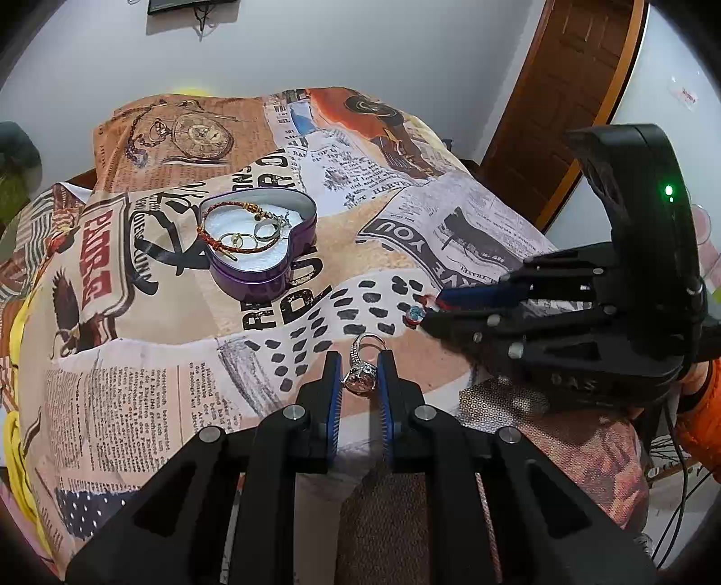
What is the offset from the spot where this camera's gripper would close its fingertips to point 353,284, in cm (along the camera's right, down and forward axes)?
(-0.4, -3.8, 4.3)

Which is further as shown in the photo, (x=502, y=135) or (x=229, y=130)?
(x=502, y=135)

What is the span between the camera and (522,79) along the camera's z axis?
1.31 m

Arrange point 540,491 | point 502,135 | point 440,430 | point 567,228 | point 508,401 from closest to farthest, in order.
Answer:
point 540,491, point 440,430, point 508,401, point 567,228, point 502,135

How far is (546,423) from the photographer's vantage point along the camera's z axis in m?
0.11

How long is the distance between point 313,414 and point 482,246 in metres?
0.23

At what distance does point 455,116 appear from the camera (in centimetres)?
159.8

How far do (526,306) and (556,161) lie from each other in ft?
6.11

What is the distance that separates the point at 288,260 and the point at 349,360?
9.1 cm

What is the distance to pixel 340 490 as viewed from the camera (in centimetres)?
8.9

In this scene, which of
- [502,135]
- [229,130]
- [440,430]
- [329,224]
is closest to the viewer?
[440,430]

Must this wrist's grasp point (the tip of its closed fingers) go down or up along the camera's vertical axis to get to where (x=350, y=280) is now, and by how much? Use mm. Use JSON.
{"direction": "up", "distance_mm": 41}

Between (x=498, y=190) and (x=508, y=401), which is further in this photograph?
(x=498, y=190)

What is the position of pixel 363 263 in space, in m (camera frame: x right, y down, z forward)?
(0.002, -0.018, 0.188)

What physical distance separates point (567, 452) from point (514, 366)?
0.06 metres

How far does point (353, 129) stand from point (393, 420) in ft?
2.03

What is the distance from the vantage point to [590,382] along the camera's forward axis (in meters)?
0.07

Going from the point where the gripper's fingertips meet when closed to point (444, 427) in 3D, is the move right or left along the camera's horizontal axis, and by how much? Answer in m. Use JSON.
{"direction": "right", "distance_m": 0.025}

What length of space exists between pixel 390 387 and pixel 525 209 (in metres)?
2.08

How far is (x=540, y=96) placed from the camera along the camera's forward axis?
1261 millimetres

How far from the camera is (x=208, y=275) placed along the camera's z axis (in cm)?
19.8

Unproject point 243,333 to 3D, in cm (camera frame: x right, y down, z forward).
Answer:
(-7.9, 2.9, 17.2)

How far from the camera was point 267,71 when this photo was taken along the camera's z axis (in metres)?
0.94

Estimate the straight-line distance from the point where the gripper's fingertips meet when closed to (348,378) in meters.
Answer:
0.01

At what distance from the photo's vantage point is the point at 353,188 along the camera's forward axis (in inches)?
11.53

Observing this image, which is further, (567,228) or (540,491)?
(567,228)

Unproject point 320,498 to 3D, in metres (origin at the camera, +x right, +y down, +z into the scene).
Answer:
(-0.016, 0.083, 0.086)
